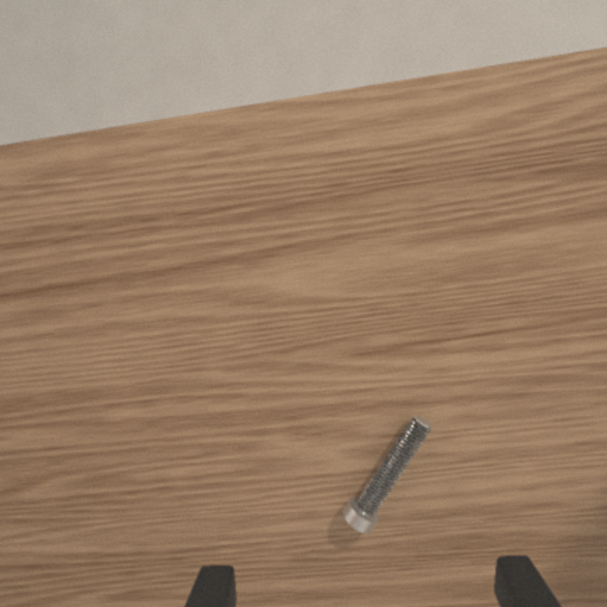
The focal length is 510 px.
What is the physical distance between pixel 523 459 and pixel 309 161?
0.19 meters

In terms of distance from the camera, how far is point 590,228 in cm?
24.2

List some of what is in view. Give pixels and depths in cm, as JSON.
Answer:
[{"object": "bolt", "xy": [385, 476], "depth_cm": 25.9}]

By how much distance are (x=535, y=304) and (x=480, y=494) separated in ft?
0.35

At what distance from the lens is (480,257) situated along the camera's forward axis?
0.825 ft

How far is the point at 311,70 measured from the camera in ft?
3.38

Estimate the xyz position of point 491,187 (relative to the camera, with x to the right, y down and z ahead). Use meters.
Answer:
(0.094, -0.057, 0.246)

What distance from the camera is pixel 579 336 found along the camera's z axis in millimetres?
250

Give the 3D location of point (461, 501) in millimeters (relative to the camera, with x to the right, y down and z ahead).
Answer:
(87, 109, 269)

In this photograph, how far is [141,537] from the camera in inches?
11.75

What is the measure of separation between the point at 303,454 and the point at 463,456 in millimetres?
87

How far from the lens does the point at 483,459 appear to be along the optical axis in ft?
0.87

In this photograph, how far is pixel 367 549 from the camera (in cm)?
28.0

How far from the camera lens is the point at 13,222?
0.28m

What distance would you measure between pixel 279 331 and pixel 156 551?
0.15m
